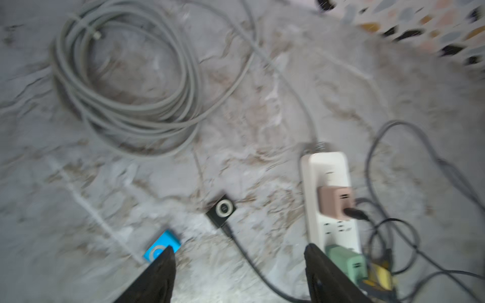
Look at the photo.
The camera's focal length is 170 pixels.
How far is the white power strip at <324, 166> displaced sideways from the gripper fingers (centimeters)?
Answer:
14.1 centimeters right
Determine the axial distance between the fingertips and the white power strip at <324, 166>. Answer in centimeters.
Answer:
18.4 centimeters
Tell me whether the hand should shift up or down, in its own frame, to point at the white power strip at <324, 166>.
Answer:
down
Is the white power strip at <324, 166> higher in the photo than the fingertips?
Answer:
yes
